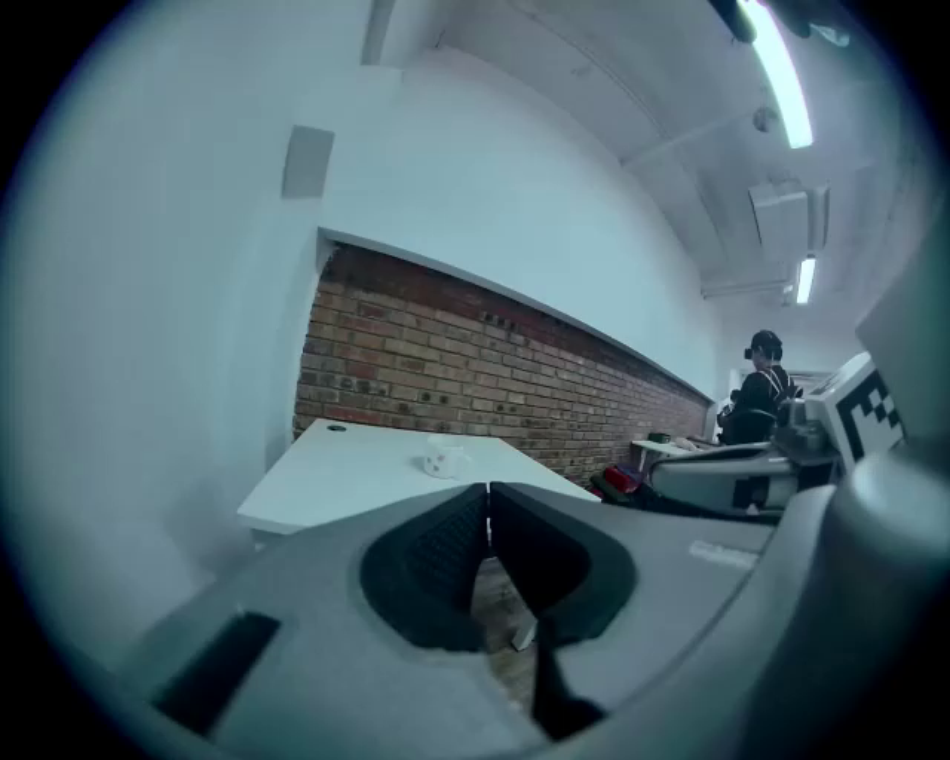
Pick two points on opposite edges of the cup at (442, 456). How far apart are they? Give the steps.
Actual size ≈ 12.2 cm
Endpoints: (424, 454), (471, 461)
Size in the image = sqrt((471 - 424)^2 + (461 - 454)^2) = 48 px
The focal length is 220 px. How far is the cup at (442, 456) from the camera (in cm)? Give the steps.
Distance from the camera = focal length * actual size / size in the image = 220 * 12.2 / 48 = 55.9 cm
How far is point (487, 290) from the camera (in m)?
1.013
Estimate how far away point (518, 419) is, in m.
1.132
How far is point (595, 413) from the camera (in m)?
1.412
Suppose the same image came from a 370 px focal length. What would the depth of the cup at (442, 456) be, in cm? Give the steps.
Distance from the camera = focal length * actual size / size in the image = 370 * 12.2 / 48 = 94.0 cm
